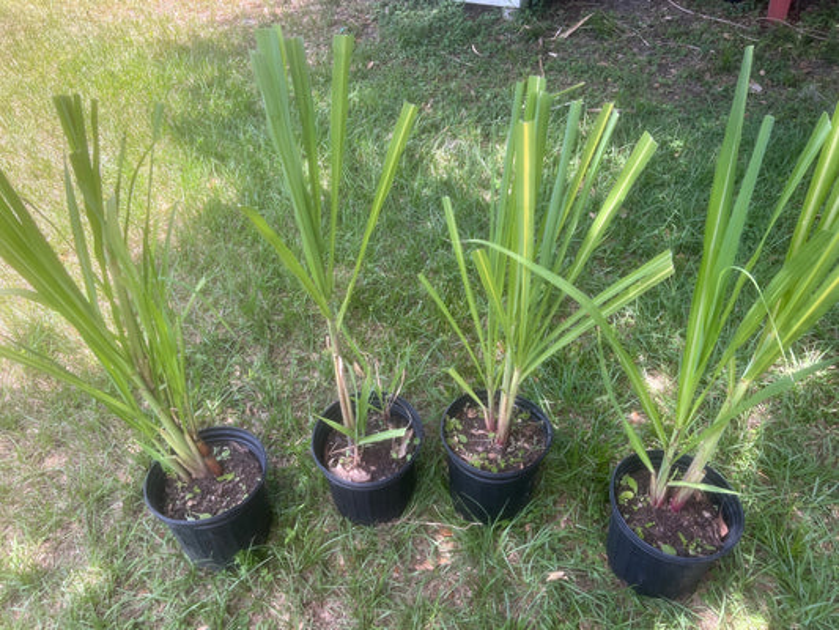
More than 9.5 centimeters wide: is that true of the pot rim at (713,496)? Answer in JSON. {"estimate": true}
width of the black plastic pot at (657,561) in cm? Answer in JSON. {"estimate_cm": 16.9}
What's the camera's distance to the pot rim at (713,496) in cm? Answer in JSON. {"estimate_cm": 99.6}
